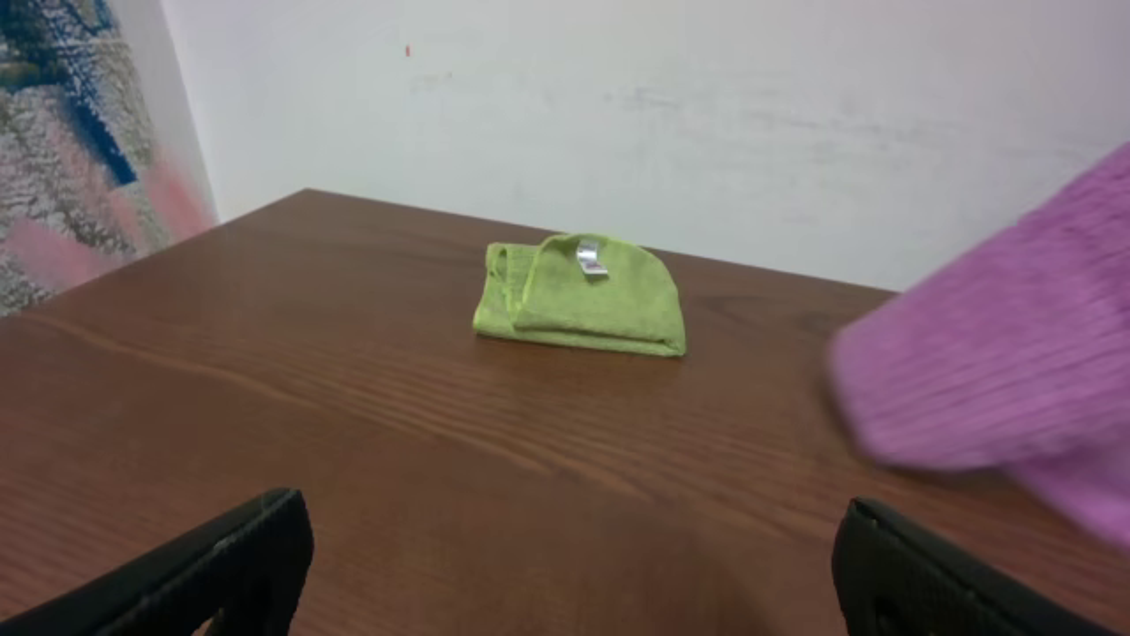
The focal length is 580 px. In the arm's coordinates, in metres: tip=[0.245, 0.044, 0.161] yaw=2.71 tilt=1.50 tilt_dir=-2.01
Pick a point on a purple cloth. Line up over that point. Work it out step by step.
Purple cloth: pixel (982, 368)
Spot straight below the gripper: below the image
Offset right in the image ≈ 0.227 m
Offset up in the image ≈ 0.184 m
Image right, in the arm's axes = (cos(yaw), sin(yaw)) = (cos(2.71), sin(2.71)) = (-0.908, 0.418)
Image up, in the arm's axes = (-sin(yaw), cos(yaw)) = (-0.418, -0.908)
Move = offset right · image right + offset up · image up = 0.227 · (-0.908, 0.418) + 0.184 · (-0.418, -0.908) = (-0.283, -0.072) m
Goal = tip + move = (0.245, 0.044) + (-0.283, -0.072) = (-0.038, -0.028) m
Length of the move = √((-0.283)² + (-0.072)²) = 0.292 m
Lined up before the move (within 0.02 m)? 0.292 ≥ 0.02, so no
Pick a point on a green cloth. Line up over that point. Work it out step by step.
Green cloth: pixel (551, 306)
Spot straight below the gripper: below the image
Offset right in the image ≈ -0.005 m
Offset up in the image ≈ 0.332 m
Image right, in the arm's axes = (cos(yaw), sin(yaw)) = (cos(2.71), sin(2.71)) = (-0.908, 0.418)
Image up, in the arm's axes = (-sin(yaw), cos(yaw)) = (-0.418, -0.908)
Move = offset right · image right + offset up · image up = -0.005 · (-0.908, 0.418) + 0.332 · (-0.418, -0.908) = (-0.134, -0.304) m
Goal = tip + move = (0.245, 0.044) + (-0.134, -0.304) = (0.111, -0.260) m
Length of the move = √((-0.134)² + (-0.304)²) = 0.332 m
Lined up before the move (within 0.02 m)? 0.332 ≥ 0.02, so no
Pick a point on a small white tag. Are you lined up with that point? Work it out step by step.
Small white tag: pixel (587, 248)
Spot straight below the gripper: below the image
Offset right in the image ≈ 0.022 m
Offset up in the image ≈ 0.398 m
Image right, in the arm's axes = (cos(yaw), sin(yaw)) = (cos(2.71), sin(2.71)) = (-0.908, 0.418)
Image up, in the arm's axes = (-sin(yaw), cos(yaw)) = (-0.418, -0.908)
Move = offset right · image right + offset up · image up = 0.022 · (-0.908, 0.418) + 0.398 · (-0.418, -0.908) = (-0.186, -0.352) m
Goal = tip + move = (0.245, 0.044) + (-0.186, -0.352) = (0.059, -0.308) m
Length of the move = √((-0.186)² + (-0.352)²) = 0.398 m
Lined up (within 0.02 m)? 0.398 ≥ 0.02, so no
